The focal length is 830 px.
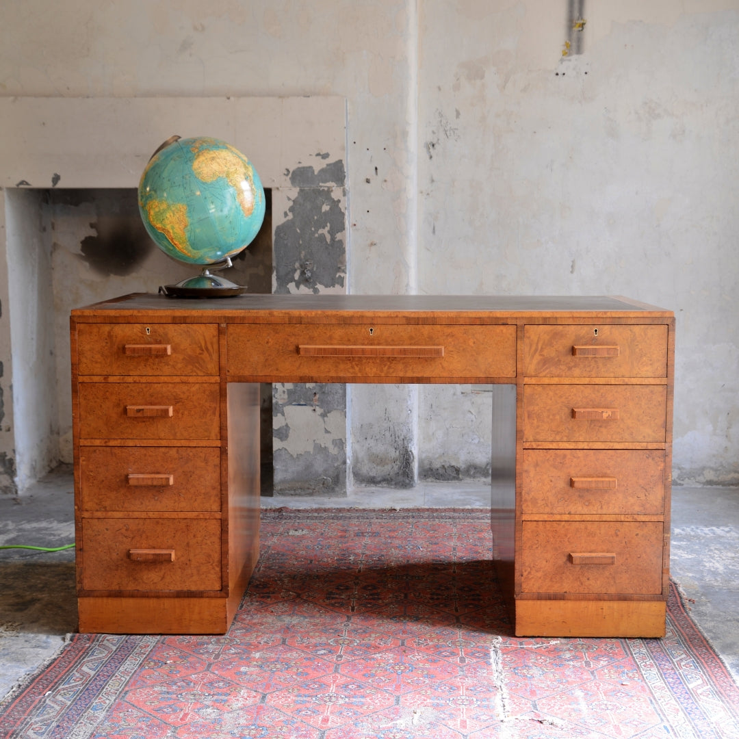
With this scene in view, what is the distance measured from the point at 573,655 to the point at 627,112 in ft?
9.70

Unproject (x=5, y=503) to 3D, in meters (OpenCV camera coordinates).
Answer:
(-1.87, 0.69, 4.26)

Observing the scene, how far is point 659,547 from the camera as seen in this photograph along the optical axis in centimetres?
263

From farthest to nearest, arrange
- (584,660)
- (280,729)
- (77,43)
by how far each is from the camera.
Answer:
(77,43) → (584,660) → (280,729)

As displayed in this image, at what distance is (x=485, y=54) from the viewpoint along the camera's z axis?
171 inches

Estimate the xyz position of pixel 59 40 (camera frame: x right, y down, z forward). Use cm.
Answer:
(-157, -167, 419)

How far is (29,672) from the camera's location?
8.06ft

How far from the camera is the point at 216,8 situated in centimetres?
417

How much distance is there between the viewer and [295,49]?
418 centimetres

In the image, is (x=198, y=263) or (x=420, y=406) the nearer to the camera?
(x=198, y=263)

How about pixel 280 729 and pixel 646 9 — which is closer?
pixel 280 729

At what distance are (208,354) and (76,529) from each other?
72 cm

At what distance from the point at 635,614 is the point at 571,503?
0.42 meters

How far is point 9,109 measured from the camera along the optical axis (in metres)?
4.18

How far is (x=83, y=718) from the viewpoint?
2.20m

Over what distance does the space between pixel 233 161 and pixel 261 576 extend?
5.15 feet

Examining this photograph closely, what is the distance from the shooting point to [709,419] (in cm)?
452

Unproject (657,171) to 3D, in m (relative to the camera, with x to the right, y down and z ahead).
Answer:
(1.53, -1.05, 4.38)

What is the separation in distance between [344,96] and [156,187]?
1713 millimetres

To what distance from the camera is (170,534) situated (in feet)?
8.85

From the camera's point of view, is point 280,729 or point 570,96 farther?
point 570,96

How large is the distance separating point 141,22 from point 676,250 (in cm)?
302

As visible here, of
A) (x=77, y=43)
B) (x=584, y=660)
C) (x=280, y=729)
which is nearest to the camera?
(x=280, y=729)
